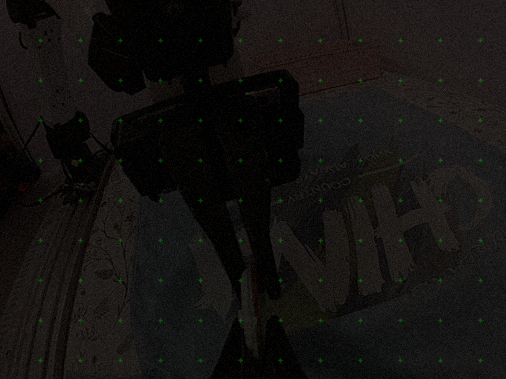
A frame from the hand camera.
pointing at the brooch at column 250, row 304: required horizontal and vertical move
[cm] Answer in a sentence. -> Adjust 0.3 cm to the left and 1.6 cm up.
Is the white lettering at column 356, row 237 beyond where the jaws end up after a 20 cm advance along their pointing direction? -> no
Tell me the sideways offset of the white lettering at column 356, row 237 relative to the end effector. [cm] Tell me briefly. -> 8.5 cm to the right, approximately.
